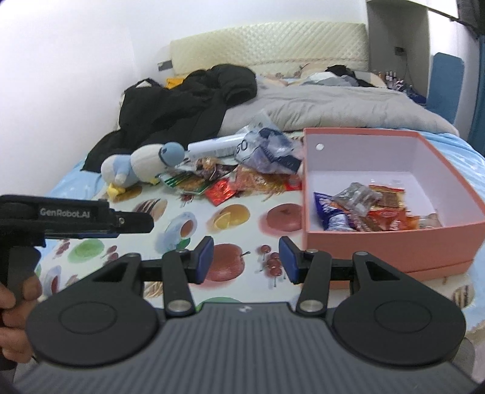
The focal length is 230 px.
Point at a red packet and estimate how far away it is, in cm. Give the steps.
Location: (220, 191)
Endpoints: (208, 200), (230, 185)
Apparent span = √((230 - 208)² + (200 - 185)²) = 27 px
Actual span ≈ 6.3 cm
Depth = focal length · actual span / apparent span = 230 · 6.3 / 27 = 53.7 cm
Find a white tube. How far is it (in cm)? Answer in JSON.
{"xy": [212, 147], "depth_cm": 65.0}
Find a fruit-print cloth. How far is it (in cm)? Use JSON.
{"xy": [233, 218], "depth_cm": 45.5}
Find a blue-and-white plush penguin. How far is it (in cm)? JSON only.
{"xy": [142, 165], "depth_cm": 55.2}
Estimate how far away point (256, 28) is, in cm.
159.0
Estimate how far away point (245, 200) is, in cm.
50.1
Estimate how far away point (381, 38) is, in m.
1.427
